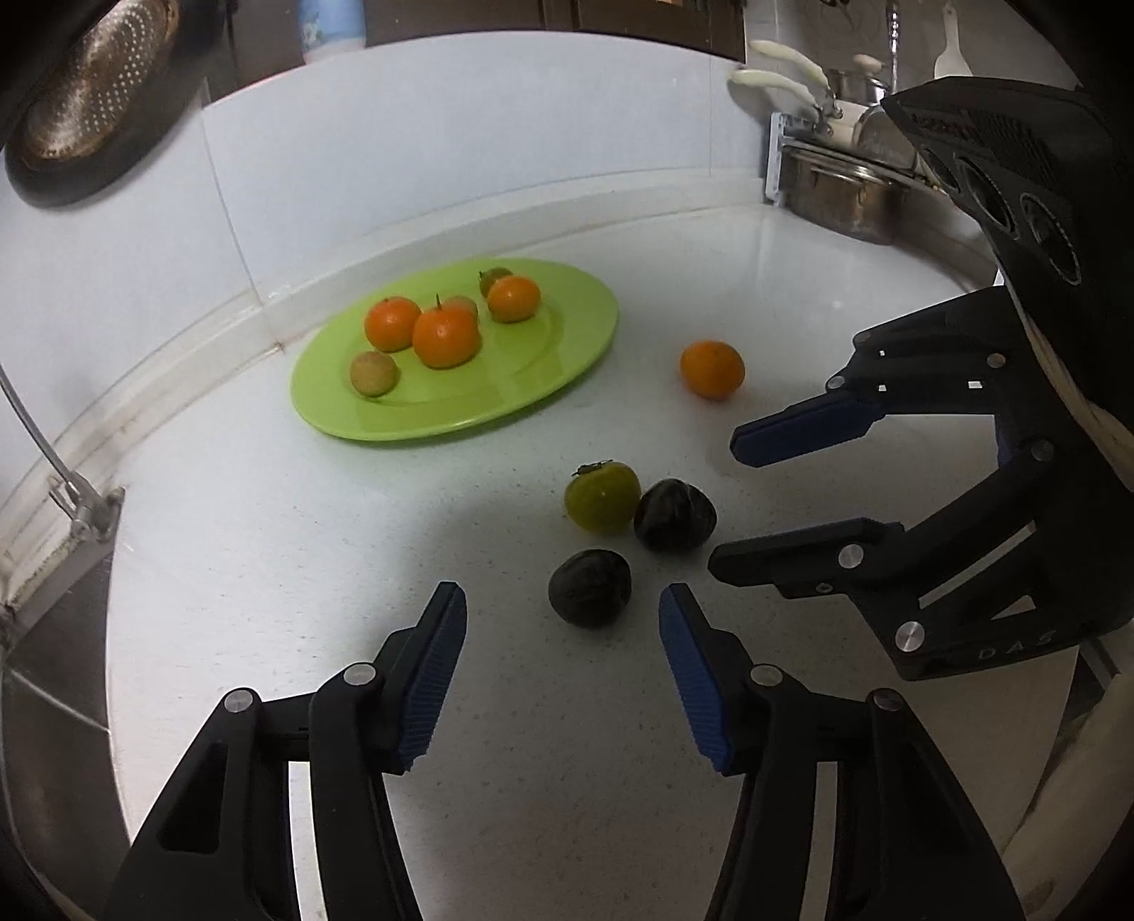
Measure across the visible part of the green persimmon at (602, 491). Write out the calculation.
Actual span ≈ 2.9 cm
Opposite edges: (587, 532), (615, 461)
Span in the image = √((615 - 587)² + (532 - 461)²) = 76 px
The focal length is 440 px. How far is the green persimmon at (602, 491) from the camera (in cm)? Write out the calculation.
Depth = focal length × actual span / span in the image = 440 × 2.9 / 76 = 16.8 cm
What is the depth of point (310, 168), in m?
0.249
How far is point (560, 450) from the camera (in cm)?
20.5
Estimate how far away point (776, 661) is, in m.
0.130
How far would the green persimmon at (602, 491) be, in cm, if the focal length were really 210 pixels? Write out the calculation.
Depth = focal length × actual span / span in the image = 210 × 2.9 / 76 = 8.0 cm
